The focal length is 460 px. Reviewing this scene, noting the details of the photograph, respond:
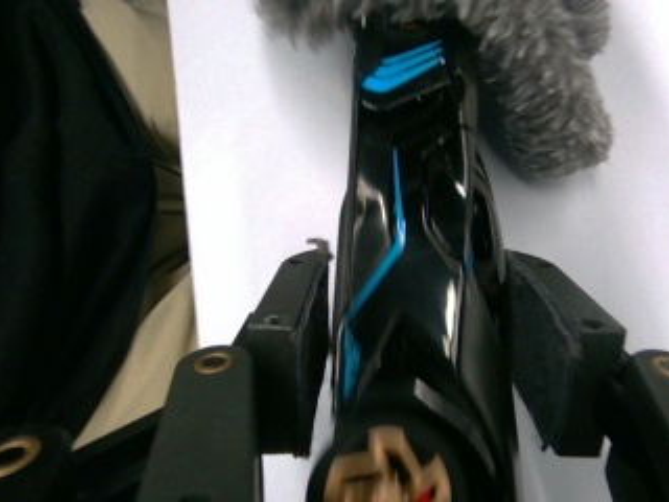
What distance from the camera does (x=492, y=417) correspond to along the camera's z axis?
0.07 m

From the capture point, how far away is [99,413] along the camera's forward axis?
24.5 centimetres

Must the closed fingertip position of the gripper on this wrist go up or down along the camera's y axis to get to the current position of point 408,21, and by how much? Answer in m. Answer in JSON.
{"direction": "up", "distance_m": 0.057}

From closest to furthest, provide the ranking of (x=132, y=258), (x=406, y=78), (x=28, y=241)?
(x=406, y=78) → (x=28, y=241) → (x=132, y=258)

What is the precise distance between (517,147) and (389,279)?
8.0 centimetres

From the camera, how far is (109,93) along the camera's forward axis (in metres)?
0.28

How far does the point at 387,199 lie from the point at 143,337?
211mm

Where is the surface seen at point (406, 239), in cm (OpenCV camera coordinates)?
(1.3, -0.2, 8.2)

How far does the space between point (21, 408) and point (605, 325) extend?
25.1cm

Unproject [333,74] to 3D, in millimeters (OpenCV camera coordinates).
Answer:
(0, -66, 169)

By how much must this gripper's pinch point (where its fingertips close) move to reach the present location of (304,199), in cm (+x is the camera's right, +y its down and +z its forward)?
(-2.7, -2.4, 4.2)

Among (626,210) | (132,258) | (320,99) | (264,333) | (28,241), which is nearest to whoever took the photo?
(264,333)

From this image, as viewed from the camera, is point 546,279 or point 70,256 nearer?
point 546,279

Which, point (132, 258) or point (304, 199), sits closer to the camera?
point (304, 199)

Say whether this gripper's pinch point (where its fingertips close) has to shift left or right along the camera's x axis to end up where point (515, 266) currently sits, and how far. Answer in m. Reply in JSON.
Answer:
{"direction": "right", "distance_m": 0.019}

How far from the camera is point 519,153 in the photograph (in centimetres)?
13.6

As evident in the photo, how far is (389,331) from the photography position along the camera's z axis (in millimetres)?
77

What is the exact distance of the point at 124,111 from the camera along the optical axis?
11.07 inches

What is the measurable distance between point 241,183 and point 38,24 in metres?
0.22

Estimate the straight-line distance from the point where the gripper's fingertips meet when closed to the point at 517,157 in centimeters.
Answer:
6.1

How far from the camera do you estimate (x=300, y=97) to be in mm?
167

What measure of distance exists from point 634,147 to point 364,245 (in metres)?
0.12

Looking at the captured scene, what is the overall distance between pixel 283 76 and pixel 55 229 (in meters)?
0.14

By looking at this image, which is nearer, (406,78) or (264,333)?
(264,333)

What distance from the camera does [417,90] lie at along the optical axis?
91 millimetres

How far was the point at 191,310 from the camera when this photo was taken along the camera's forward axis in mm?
255

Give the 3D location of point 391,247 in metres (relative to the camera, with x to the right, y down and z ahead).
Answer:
(0.011, -0.001, 0.082)
